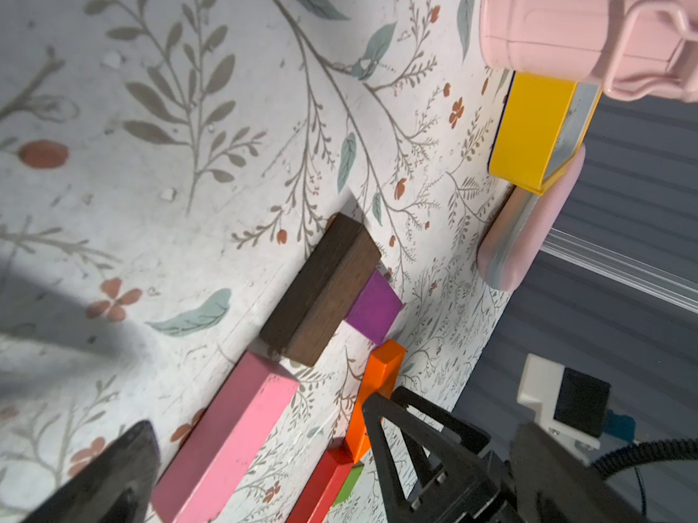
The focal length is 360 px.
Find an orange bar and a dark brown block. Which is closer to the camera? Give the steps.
Orange bar: pixel (387, 356), depth ≈ 25.3 cm
Dark brown block: pixel (315, 303), depth ≈ 14.4 cm
Depths: 14.4 < 25.3
Closer: dark brown block
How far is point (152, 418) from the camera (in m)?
0.120
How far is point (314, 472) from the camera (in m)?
0.251
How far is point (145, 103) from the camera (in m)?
0.082
